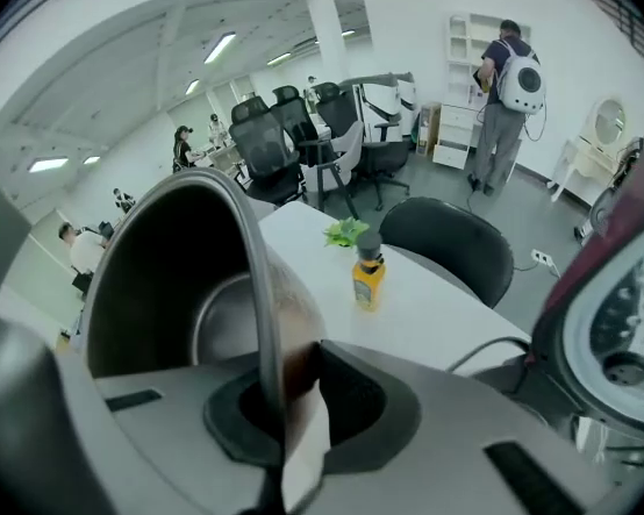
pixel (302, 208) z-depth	0.64m.
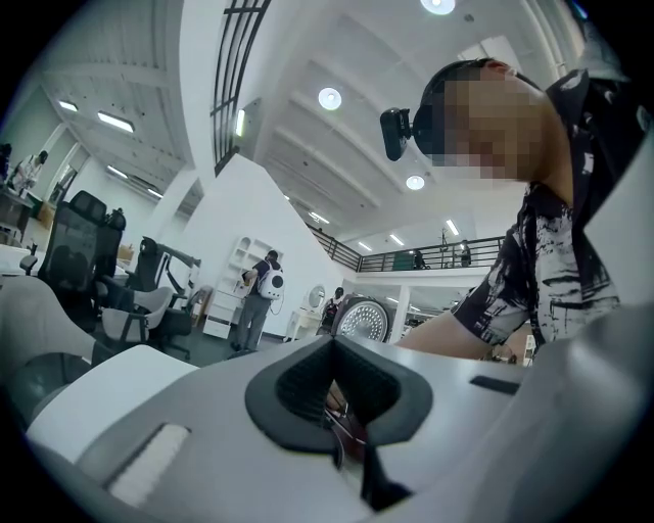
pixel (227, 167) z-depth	2.92m.
